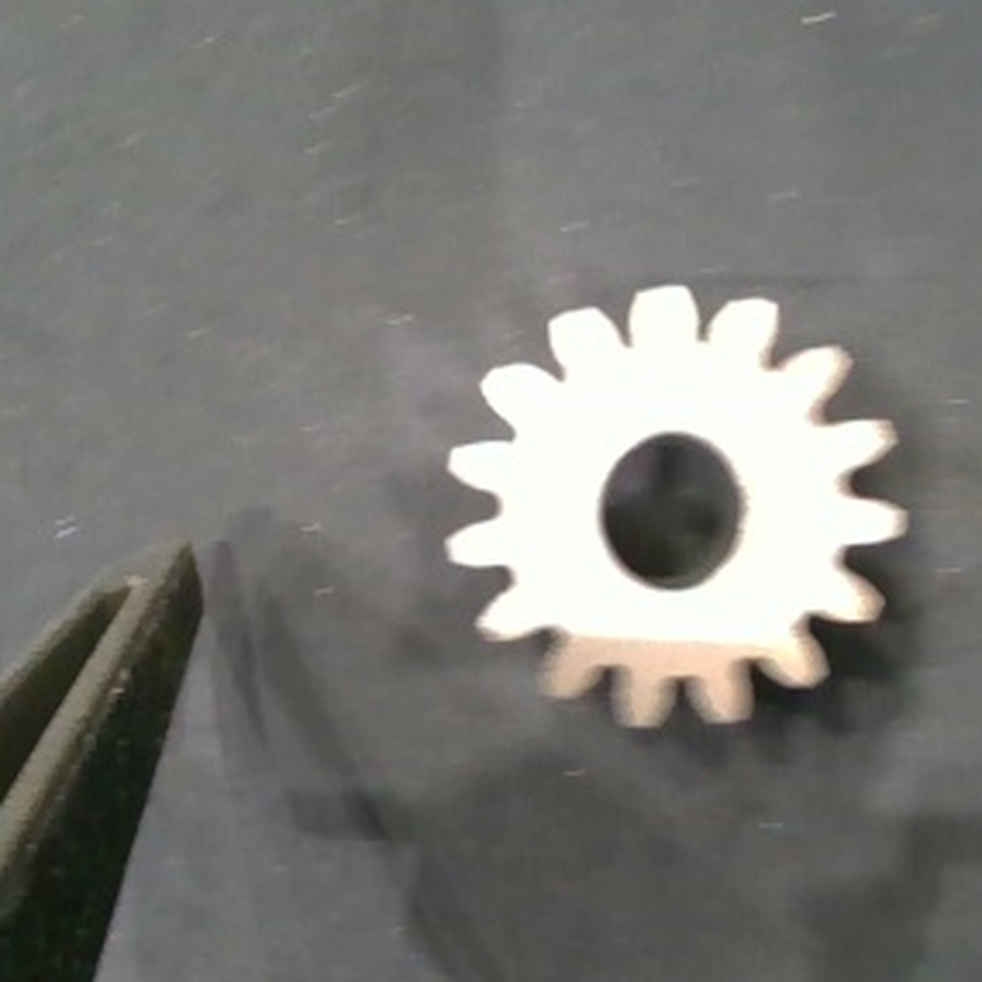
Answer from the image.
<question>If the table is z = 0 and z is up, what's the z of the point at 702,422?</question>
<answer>2.3 centimeters.</answer>
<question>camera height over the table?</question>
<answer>13.2 centimeters.</answer>
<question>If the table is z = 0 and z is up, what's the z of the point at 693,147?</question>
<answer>0.0 centimeters.</answer>
